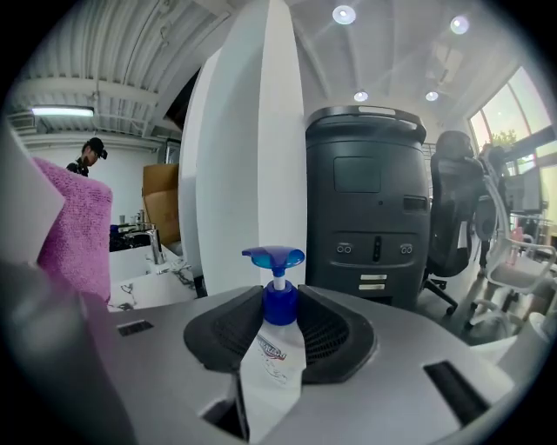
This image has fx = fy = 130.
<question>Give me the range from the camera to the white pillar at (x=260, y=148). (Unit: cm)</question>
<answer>19.7 cm</answer>
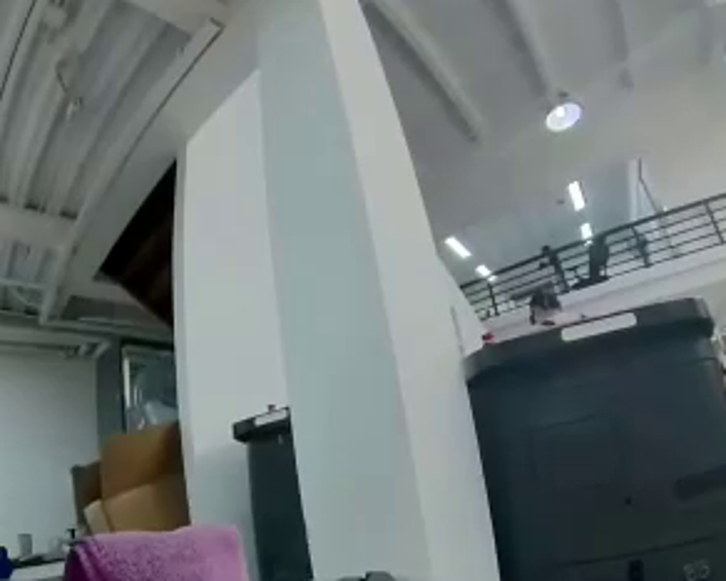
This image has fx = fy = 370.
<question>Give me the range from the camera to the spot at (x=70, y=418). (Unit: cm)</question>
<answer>282.9 cm</answer>
